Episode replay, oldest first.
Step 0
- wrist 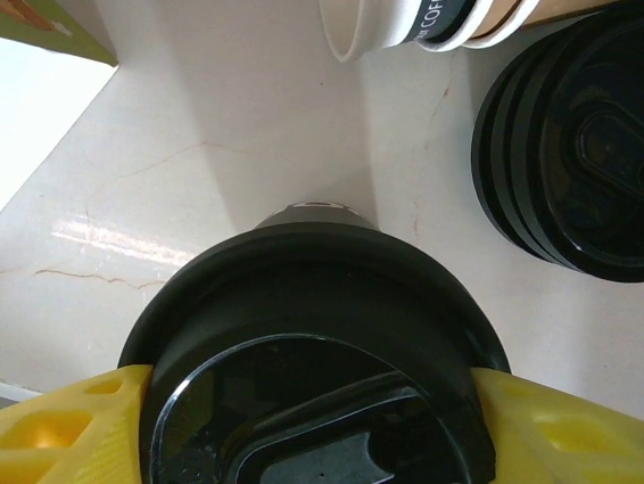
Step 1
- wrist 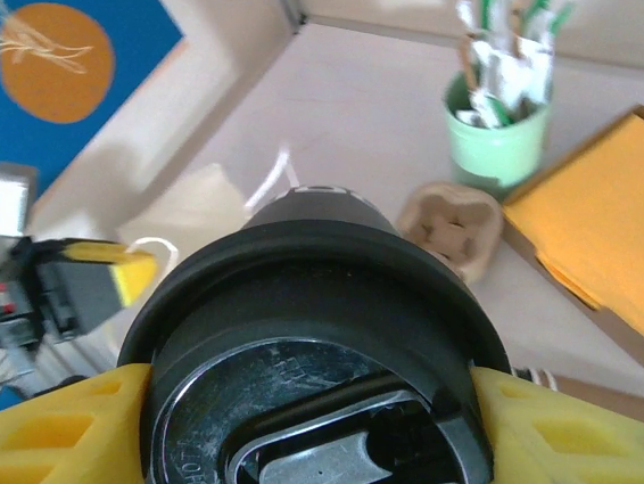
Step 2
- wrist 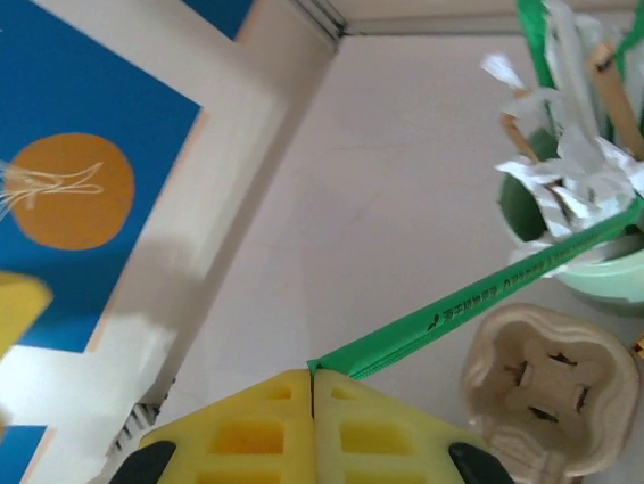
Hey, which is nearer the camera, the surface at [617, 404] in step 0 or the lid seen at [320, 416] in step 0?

the lid seen at [320, 416] in step 0

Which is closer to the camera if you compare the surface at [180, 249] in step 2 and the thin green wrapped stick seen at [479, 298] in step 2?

the thin green wrapped stick seen at [479, 298] in step 2

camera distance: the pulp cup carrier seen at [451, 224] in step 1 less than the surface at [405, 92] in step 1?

yes

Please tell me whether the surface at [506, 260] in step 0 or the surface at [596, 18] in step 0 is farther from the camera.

the surface at [506, 260] in step 0

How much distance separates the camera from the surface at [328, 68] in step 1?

79.2 centimetres

